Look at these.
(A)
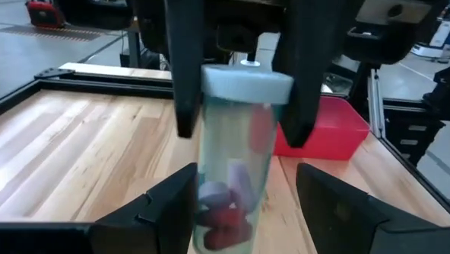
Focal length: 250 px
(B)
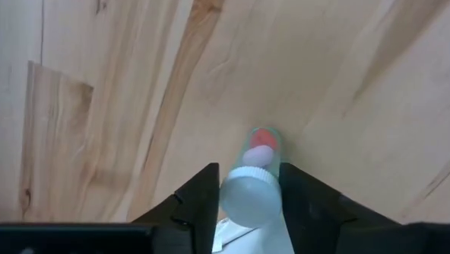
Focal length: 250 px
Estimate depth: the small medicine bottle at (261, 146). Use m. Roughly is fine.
0.12 metres
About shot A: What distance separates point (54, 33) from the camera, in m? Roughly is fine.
4.10 metres
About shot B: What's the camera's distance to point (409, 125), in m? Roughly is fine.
0.16 metres
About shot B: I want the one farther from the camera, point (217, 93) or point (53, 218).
Point (53, 218)
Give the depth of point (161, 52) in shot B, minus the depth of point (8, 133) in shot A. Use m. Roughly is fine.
-0.26 metres
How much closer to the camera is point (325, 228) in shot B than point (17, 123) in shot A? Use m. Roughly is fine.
0.37 metres
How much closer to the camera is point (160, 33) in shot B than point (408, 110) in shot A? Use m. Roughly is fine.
0.45 metres
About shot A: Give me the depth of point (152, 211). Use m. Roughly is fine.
0.06 metres
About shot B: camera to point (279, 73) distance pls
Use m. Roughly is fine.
0.15 metres
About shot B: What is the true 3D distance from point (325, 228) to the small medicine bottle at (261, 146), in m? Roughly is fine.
0.06 metres
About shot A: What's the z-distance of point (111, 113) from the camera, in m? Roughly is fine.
0.50 metres
